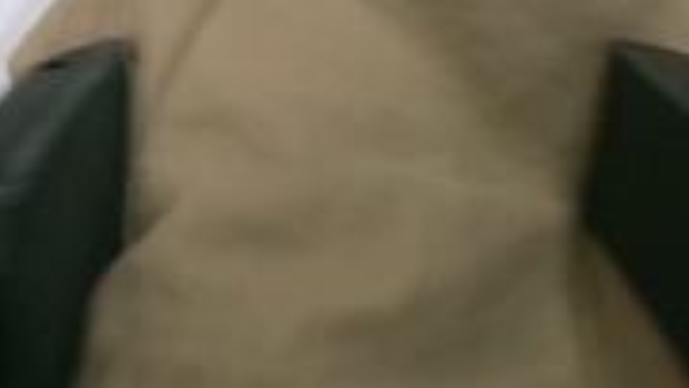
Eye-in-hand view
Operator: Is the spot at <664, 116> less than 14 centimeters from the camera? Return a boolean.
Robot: True
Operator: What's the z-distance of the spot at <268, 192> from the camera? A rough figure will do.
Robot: Around 10 centimeters
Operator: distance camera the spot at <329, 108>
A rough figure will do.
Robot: Around 10 centimeters
